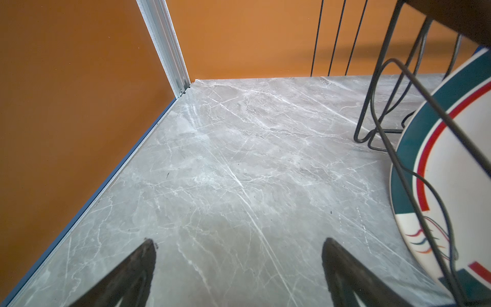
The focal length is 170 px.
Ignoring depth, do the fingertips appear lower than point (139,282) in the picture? No.
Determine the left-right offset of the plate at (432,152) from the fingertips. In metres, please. 0.178 m to the right or so.
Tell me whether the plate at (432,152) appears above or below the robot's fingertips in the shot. In the shot, the plate at (432,152) is above the robot's fingertips.
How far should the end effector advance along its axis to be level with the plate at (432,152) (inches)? 3.0 in more.
